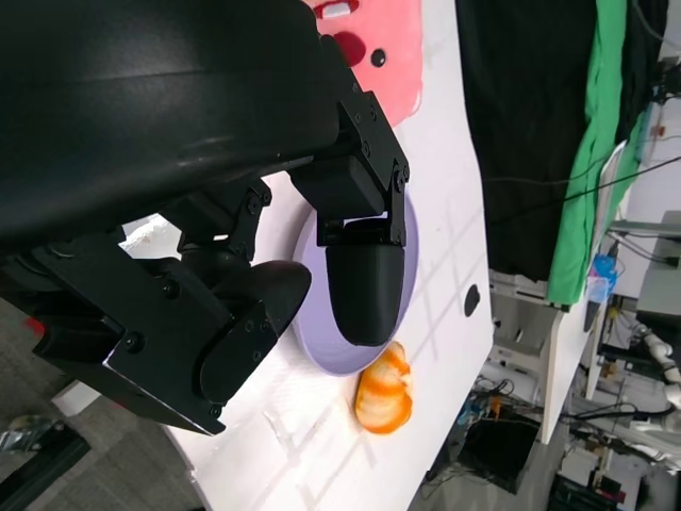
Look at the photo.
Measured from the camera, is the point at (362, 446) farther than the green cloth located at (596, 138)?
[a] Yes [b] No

b

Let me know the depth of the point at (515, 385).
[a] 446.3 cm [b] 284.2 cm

b

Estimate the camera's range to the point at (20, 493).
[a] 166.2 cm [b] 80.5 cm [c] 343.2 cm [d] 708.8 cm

b

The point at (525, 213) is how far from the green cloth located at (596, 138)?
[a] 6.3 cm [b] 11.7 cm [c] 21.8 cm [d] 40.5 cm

c

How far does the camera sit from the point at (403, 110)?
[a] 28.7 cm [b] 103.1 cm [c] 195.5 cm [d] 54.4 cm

a

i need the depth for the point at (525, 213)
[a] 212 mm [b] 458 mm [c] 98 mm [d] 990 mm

d

